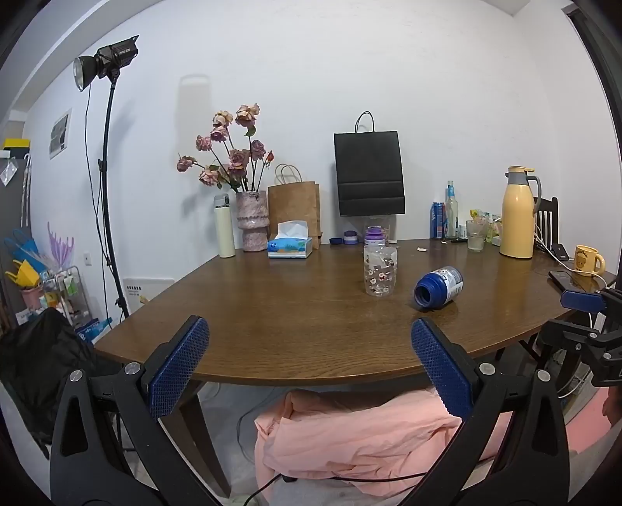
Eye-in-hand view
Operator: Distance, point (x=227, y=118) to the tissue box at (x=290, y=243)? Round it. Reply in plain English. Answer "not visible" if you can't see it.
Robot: The vector from point (x=227, y=118) to the tissue box at (x=290, y=243) has a length of 20 in.
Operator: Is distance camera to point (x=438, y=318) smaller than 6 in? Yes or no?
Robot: no
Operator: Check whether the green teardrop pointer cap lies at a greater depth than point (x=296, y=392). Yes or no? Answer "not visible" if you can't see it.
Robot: not visible
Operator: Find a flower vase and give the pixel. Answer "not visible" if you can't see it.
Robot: (x=253, y=220)
